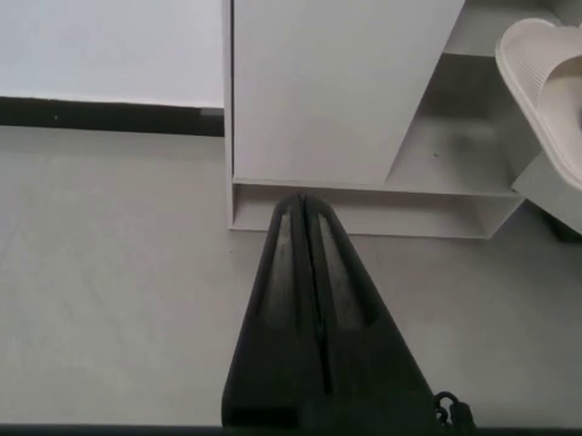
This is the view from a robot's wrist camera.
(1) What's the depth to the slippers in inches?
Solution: Somewhere near 16.3 inches.
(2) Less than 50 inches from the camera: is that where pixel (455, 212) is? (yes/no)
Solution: Yes.
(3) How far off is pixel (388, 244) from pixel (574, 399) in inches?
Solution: It comes to 15.4 inches.
